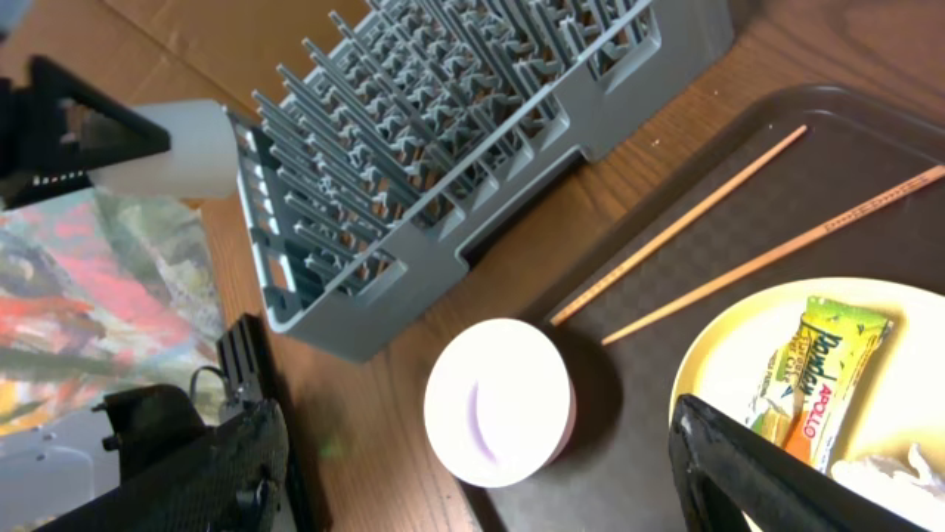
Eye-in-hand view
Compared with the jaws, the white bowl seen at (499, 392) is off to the right.
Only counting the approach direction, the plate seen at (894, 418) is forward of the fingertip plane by 135 mm.
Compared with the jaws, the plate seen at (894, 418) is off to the right.
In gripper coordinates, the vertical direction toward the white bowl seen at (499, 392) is down.
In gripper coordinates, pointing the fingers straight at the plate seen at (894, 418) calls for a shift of 236 mm to the right and 117 mm down.
